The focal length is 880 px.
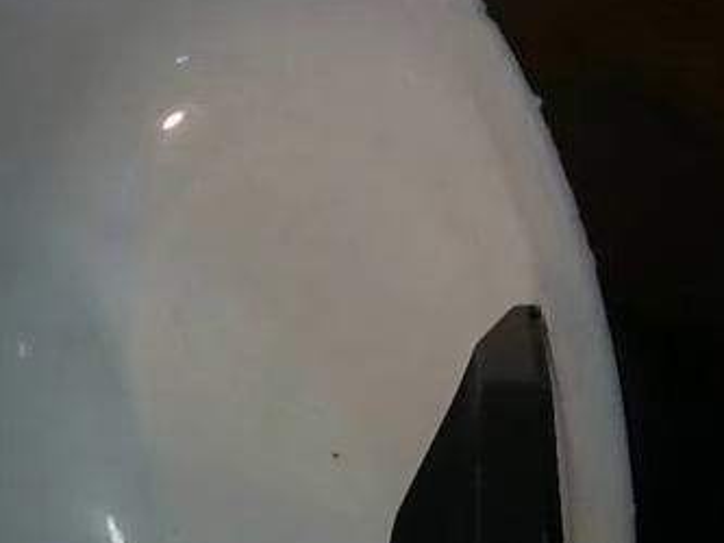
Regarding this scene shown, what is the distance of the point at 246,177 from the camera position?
14.2 centimetres

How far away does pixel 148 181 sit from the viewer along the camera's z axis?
0.155 metres

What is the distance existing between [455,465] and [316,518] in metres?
0.073

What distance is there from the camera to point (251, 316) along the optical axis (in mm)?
146

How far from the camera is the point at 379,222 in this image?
0.126 m

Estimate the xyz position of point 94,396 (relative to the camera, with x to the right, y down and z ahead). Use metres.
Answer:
(-0.048, 0.022, 0.168)

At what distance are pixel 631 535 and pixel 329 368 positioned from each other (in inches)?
2.94

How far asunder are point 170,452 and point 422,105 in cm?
8.0

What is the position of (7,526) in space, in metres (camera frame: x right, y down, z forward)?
(-0.063, 0.045, 0.169)

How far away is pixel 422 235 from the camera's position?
0.121m

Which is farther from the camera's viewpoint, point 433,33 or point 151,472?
point 151,472

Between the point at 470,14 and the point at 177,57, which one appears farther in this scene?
the point at 177,57

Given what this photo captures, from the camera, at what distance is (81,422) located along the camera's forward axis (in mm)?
169

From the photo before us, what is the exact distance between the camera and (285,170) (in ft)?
0.447

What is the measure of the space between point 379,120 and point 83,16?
0.051 meters

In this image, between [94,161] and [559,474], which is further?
[94,161]

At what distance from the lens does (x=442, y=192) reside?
0.117 metres

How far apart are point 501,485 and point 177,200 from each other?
0.097 meters

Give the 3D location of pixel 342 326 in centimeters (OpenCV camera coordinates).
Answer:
(-0.3, 0.8, 13.3)

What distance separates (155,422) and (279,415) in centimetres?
2.9

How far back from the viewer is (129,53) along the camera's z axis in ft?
0.466
